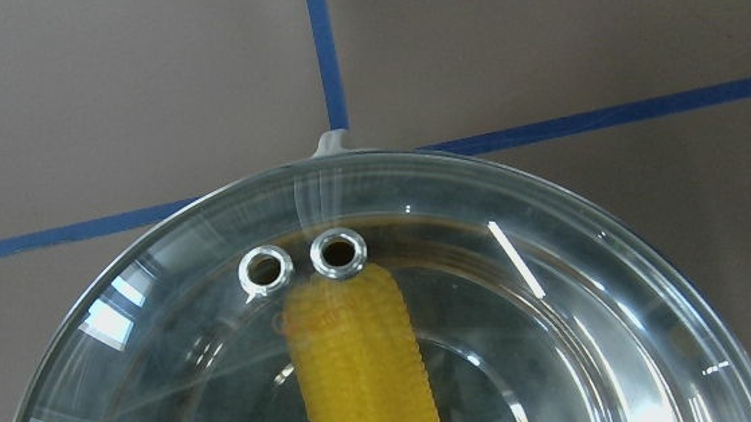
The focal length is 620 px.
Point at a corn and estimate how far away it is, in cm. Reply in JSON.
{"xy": [348, 328], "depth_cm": 23.2}
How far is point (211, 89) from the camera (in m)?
0.339
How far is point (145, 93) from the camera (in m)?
0.341
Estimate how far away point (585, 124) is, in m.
0.324
